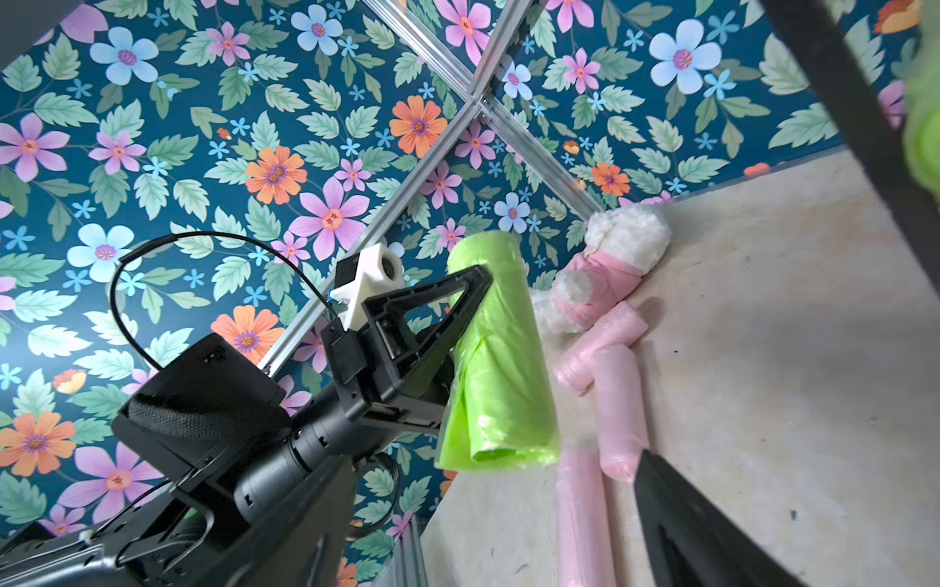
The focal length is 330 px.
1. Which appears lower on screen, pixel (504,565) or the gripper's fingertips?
Pixel (504,565) is lower in the photo.
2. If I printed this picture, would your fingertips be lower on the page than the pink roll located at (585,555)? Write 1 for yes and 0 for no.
0.
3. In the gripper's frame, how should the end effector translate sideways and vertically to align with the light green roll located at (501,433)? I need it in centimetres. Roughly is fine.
Move the gripper 1 cm right and 4 cm down.
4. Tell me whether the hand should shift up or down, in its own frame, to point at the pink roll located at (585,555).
In the gripper's own frame, pointing straight at the pink roll located at (585,555) requires the gripper to move down.
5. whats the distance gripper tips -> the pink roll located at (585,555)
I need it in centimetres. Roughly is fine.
Close to 27 cm.
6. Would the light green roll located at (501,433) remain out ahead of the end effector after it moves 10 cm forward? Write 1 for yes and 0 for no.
0
